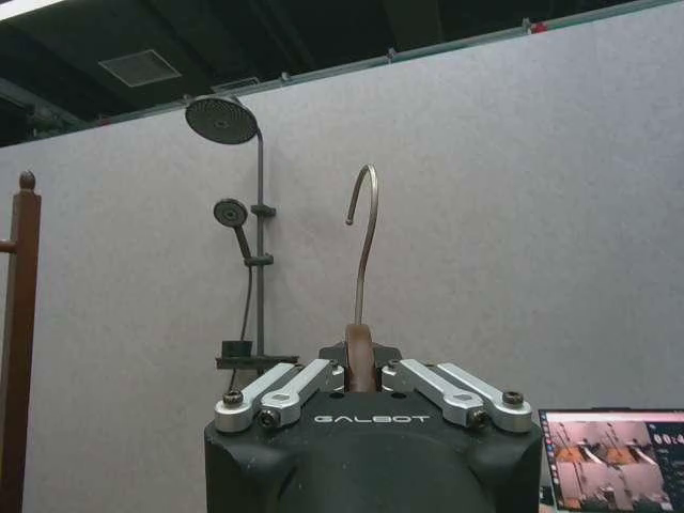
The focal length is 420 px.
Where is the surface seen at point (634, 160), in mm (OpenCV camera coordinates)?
(920, -306, 1290)

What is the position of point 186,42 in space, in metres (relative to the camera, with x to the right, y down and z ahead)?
(-1.402, -2.011, 3.847)

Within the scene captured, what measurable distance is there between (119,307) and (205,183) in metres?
0.66

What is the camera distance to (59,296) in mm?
1926

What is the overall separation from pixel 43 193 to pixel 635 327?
2495mm

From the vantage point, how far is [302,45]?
4233 millimetres

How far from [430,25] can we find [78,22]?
297.8cm

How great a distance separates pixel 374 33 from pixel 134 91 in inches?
103.32

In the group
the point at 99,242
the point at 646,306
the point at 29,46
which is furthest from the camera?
the point at 29,46

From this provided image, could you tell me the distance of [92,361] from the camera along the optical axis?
1816mm

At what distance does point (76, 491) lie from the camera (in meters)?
1.75

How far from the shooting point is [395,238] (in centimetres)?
148.5

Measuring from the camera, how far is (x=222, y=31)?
3726 mm

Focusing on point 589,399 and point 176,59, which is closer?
point 589,399

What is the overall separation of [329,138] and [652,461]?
137.8 cm

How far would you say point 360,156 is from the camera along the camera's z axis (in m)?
1.55

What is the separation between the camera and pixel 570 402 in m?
1.26

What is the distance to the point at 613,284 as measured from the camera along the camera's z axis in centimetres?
126.2

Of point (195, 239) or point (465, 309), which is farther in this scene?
point (195, 239)

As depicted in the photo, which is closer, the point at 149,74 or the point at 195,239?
the point at 195,239

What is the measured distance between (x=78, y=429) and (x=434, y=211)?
1.74 metres

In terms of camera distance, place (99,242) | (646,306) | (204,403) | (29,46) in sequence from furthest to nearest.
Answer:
1. (29,46)
2. (99,242)
3. (204,403)
4. (646,306)

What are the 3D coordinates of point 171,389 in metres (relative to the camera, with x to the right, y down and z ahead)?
(-0.669, 0.525, 1.675)
